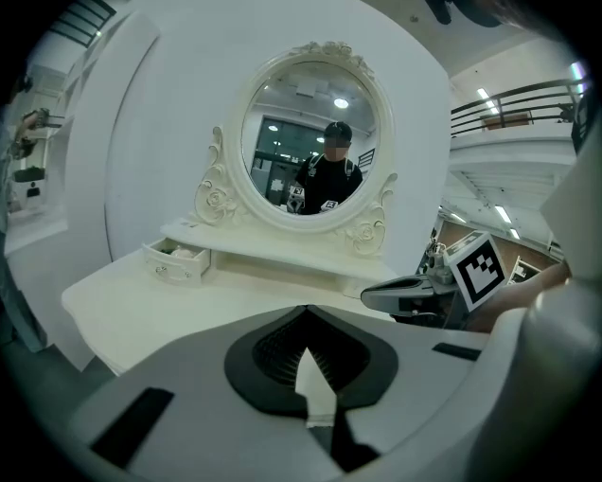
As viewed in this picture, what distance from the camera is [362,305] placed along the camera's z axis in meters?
0.39

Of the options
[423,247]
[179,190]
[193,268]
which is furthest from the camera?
[423,247]

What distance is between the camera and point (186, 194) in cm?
41.6

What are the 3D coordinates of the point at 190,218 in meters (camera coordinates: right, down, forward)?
(-0.378, -0.077, 0.417)

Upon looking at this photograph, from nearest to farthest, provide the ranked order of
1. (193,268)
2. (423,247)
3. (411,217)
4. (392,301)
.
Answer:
1. (392,301)
2. (193,268)
3. (411,217)
4. (423,247)

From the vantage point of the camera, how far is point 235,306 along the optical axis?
11.08 inches

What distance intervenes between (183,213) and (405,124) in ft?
2.90

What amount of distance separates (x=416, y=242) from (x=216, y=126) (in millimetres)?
871

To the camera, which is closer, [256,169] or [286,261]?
[286,261]

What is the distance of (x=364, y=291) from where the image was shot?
0.659 feet

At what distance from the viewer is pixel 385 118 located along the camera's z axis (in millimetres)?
346

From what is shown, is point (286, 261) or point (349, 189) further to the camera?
point (349, 189)

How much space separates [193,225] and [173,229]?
64 mm

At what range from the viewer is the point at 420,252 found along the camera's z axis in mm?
556

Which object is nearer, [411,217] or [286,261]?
[286,261]

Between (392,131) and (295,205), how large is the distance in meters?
0.42

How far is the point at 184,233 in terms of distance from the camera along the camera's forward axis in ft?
1.10

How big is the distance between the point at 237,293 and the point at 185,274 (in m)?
0.13

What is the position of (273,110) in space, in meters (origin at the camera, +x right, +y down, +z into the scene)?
(-0.092, -0.428, 0.365)

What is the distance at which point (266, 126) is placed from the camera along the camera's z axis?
38.3 cm

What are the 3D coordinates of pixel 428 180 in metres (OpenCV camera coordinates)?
(0.530, -0.250, 0.450)

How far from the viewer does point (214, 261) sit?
1.217ft

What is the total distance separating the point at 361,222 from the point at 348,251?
0.363ft
